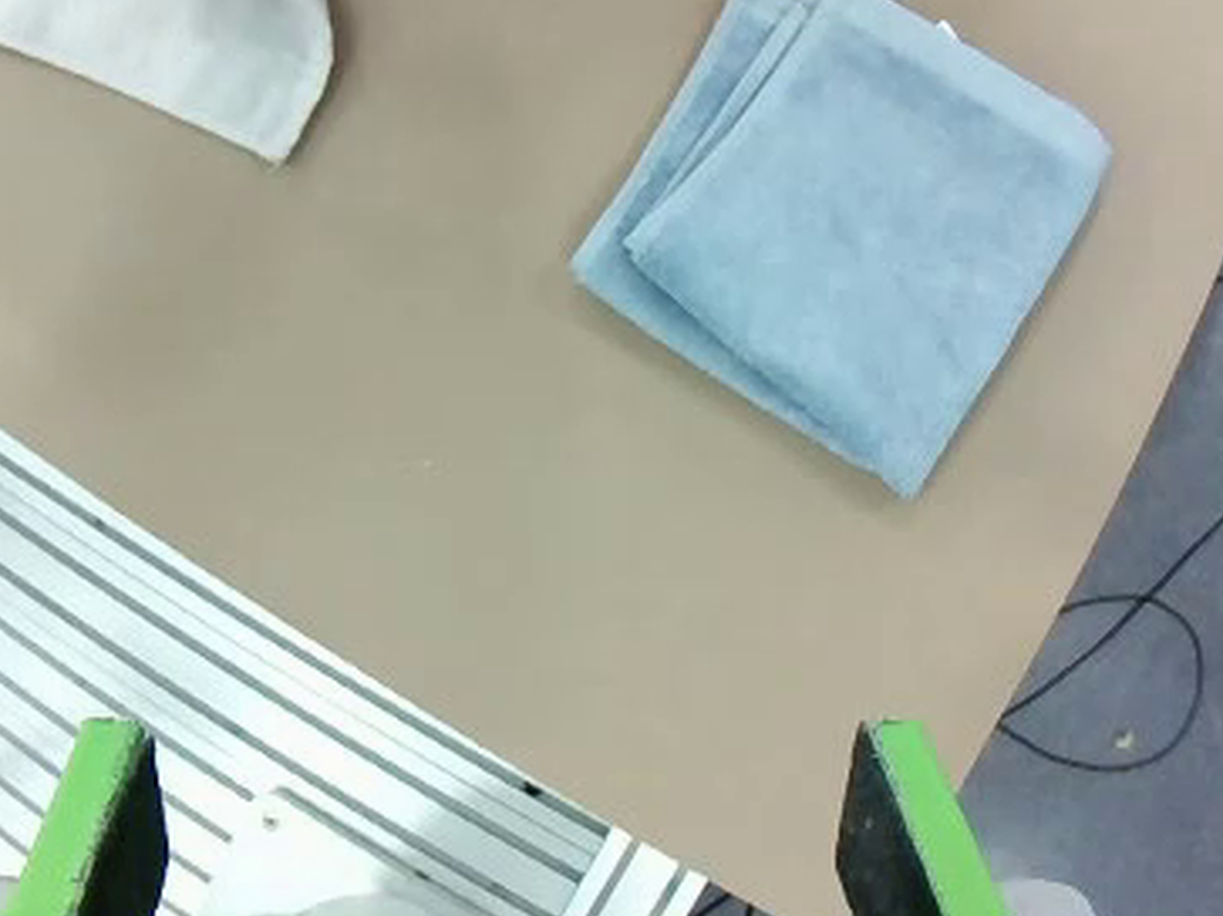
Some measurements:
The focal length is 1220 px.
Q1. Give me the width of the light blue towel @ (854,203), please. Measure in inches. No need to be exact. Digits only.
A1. 7

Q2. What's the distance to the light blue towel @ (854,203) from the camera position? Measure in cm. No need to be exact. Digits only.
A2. 50

